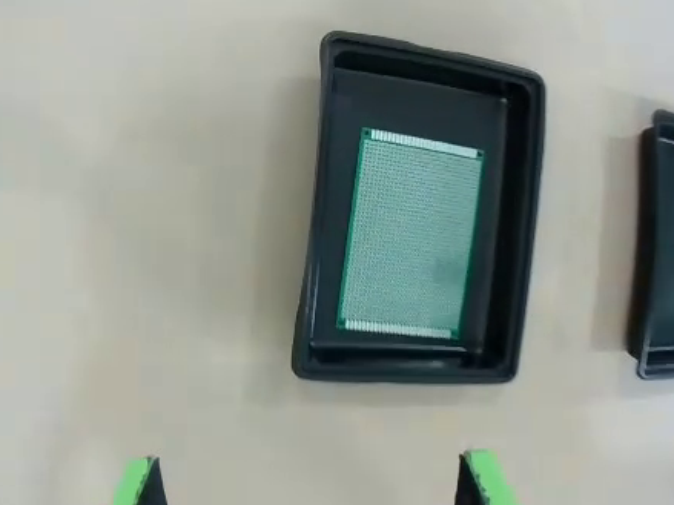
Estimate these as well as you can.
Q: How far off is the spot at column 321, row 56 from whoever took this picture, in cm? Leave out the unit.
A: 28.5
Q: Please estimate how far the spot at column 286, row 22 lies from the spot at column 473, row 134. In cm, please. Leave out the unit.
A: 13.3
Q: How much is the distance from the spot at column 390, row 200 to the spot at column 321, row 56, in cm? Leave out the unit.
A: 9.5
